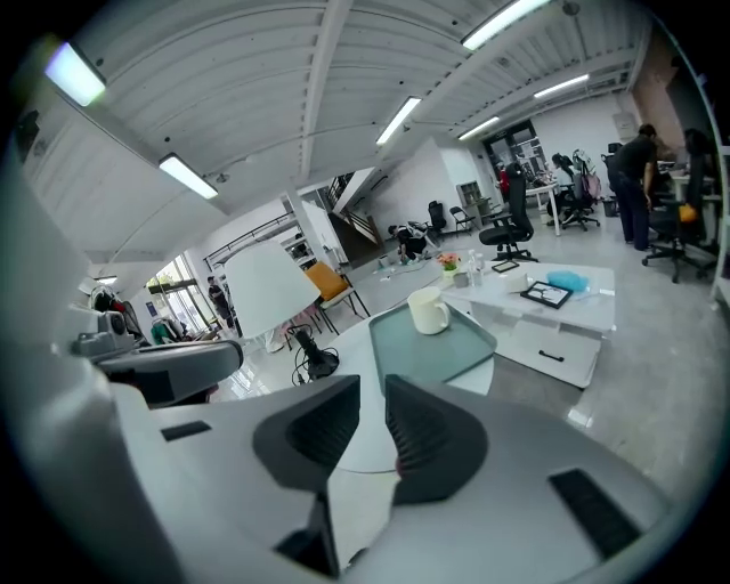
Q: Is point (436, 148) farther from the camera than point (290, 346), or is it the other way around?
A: Point (436, 148)
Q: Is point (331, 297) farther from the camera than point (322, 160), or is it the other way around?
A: Point (322, 160)
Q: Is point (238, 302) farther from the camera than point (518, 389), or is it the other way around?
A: Point (518, 389)
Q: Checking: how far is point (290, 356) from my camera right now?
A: 2.08 m
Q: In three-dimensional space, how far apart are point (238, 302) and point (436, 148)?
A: 5.37 m
